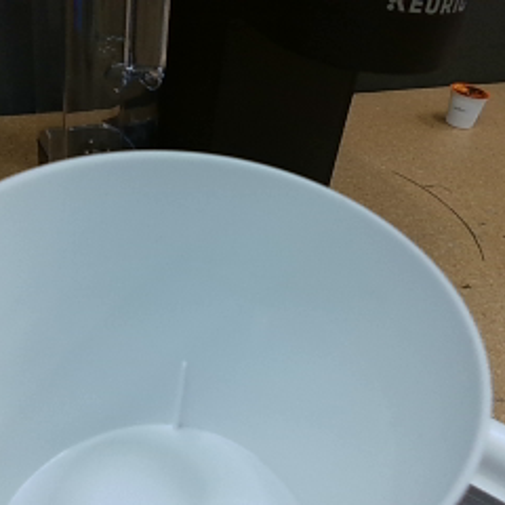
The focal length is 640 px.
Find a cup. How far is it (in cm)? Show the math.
Location: (468, 99)
Edge pixels: (453, 126), (472, 86)
Size in the image = sqrt((472 - 453)**2 + (126 - 86)**2) = 44 px
True size ~ 5.5 cm
Depth = focal length * true size / size in the image = 640 * 5.5 / 44 = 80.0 cm
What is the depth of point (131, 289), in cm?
11.9
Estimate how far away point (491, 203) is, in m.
0.672
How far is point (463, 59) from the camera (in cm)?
93.1
